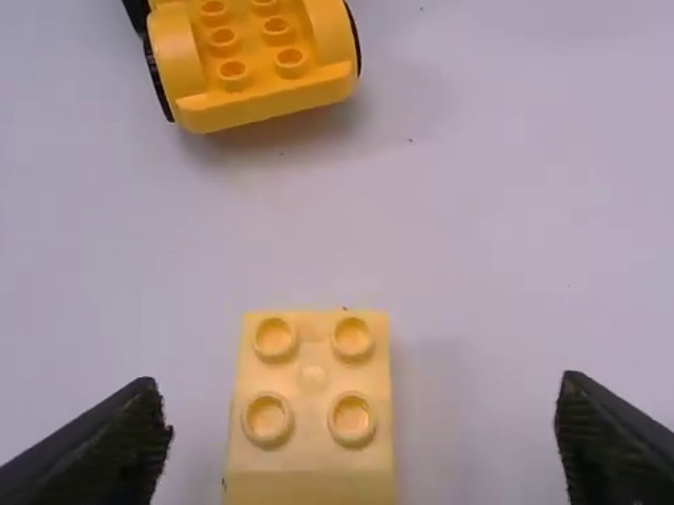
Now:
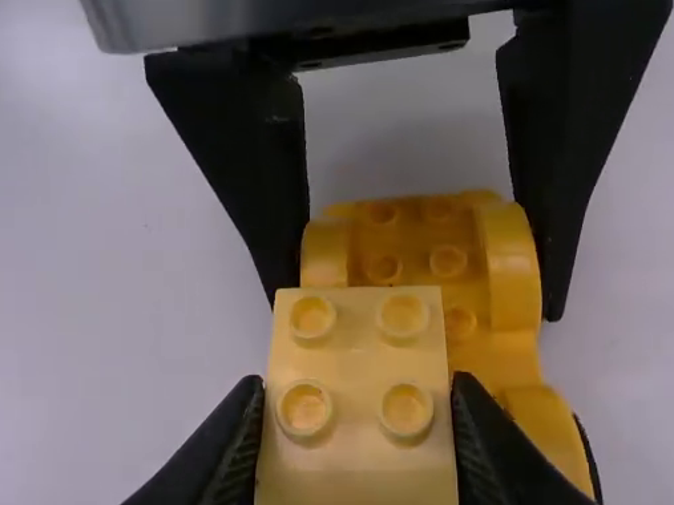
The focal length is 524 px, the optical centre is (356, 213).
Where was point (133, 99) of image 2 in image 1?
out of view
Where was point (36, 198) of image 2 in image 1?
out of view
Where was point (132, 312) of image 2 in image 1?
[16, 73]
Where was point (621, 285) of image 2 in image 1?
[381, 3]
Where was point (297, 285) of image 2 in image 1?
out of view
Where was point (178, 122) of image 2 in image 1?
out of view
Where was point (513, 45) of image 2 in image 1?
out of view
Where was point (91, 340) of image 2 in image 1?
out of view
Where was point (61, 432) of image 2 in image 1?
out of view
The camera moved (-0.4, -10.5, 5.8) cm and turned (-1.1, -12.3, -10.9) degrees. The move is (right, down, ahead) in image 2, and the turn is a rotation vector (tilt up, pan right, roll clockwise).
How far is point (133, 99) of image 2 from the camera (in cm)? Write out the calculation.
Same point in image 1: out of view, so can't triangulate
Depth by eye ≈ 21.2 cm
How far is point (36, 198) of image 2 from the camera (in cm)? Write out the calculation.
Same point in image 1: out of view, so can't triangulate
Depth by eye ≈ 18.5 cm
